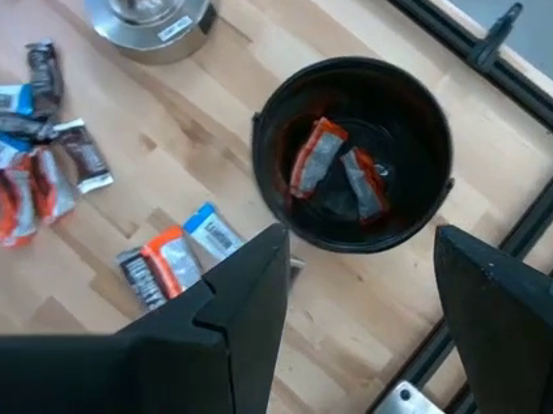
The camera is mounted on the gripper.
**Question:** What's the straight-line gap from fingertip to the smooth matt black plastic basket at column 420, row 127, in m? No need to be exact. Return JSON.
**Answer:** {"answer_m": 0.27}

